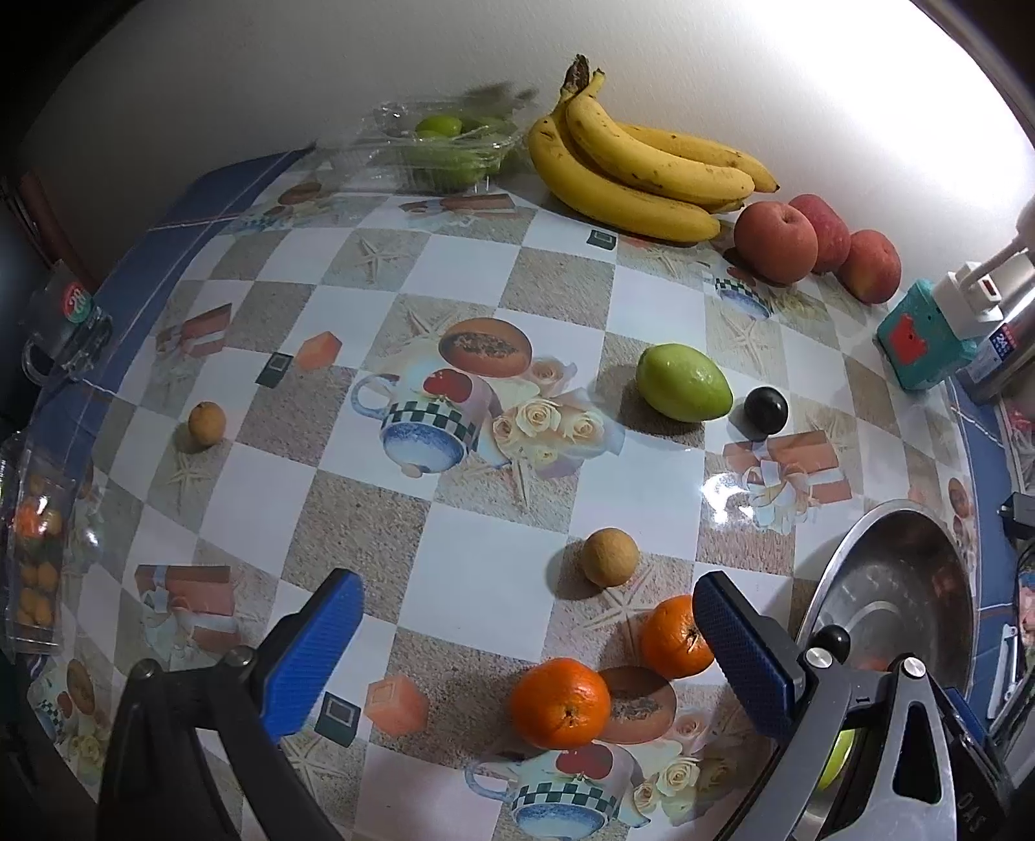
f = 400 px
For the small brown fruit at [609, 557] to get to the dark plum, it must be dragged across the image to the right.
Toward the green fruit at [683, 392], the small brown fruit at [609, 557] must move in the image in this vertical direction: up.
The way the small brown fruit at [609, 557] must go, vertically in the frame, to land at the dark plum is up.
